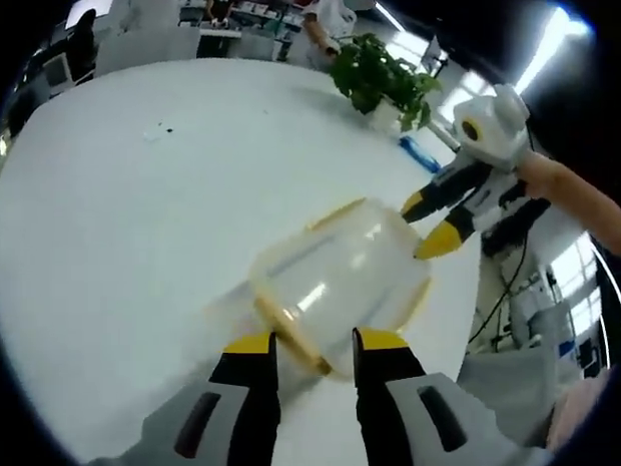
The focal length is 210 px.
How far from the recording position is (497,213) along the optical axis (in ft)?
0.471

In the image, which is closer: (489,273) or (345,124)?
(345,124)

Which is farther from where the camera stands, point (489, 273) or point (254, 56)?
point (489, 273)

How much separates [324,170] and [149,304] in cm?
31.5

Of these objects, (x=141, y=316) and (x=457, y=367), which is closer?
(x=141, y=316)

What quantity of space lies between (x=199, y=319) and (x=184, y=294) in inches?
1.03

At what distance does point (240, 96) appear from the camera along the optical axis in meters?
0.418

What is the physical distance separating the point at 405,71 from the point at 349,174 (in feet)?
1.384

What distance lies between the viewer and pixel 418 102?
509 millimetres

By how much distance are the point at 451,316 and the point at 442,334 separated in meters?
0.048

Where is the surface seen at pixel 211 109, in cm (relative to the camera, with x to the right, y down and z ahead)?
(-19.9, -24.6, 34.1)

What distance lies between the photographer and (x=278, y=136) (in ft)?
1.181

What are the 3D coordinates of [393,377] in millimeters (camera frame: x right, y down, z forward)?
(31, 54, 62)

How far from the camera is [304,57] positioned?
1021mm

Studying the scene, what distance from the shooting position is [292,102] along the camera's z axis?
1.636 feet

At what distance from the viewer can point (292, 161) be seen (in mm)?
330

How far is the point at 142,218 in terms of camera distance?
174mm

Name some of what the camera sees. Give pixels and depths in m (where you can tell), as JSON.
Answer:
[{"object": "white round table", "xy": [138, 222], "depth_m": 0.170}, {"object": "yellow latch", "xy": [288, 328], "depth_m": 0.111}, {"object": "clear plastic food container", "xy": [339, 278]}, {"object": "potted green plant", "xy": [379, 77], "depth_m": 0.443}]
